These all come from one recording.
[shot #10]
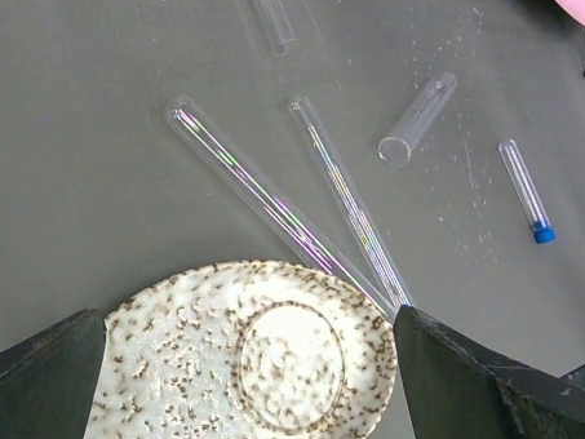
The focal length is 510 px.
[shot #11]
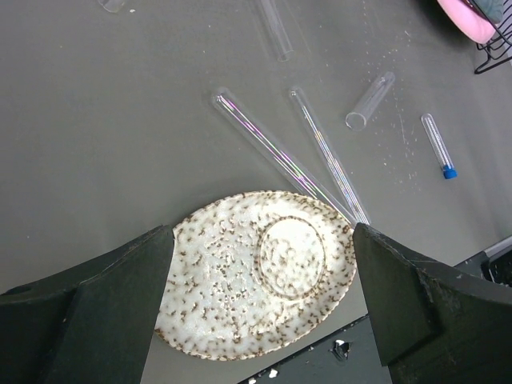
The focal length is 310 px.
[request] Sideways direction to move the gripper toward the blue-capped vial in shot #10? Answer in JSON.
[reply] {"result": "right"}
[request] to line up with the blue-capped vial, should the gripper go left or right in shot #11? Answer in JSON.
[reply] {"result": "right"}
